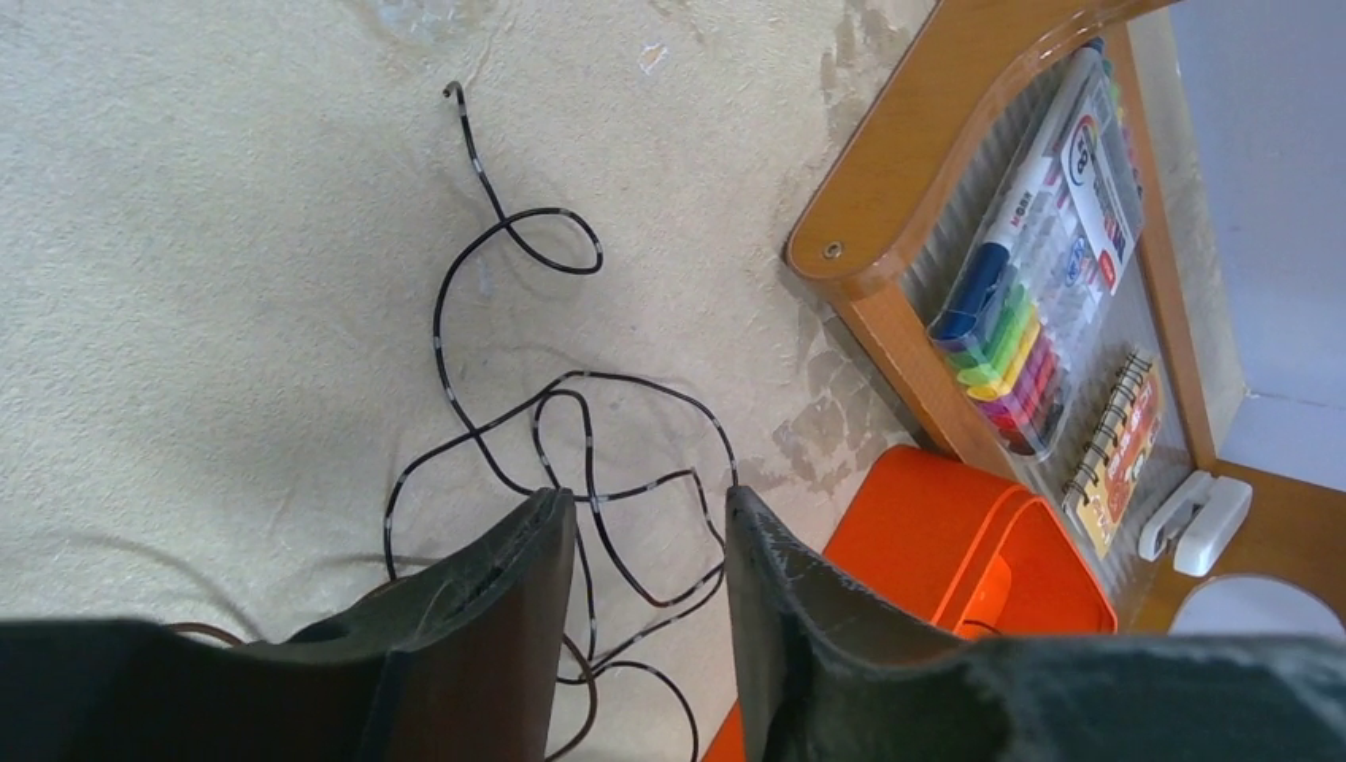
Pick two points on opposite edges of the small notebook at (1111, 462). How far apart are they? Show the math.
True span ≈ 10.5 cm
Opposite edges: (1083, 530), (1155, 360)
Span in pixels = √((1155 - 1083)² + (530 - 360)²) = 185 px
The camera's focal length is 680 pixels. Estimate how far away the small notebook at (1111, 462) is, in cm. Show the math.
Depth = focal length × true span / span in pixels = 680 × 10.5 / 185 = 38.6 cm
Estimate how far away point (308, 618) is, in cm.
15.7
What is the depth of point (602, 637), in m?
0.214
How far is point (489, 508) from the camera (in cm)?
17.9
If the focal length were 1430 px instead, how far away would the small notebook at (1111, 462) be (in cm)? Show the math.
Depth = focal length × true span / span in pixels = 1430 × 10.5 / 185 = 81.2 cm
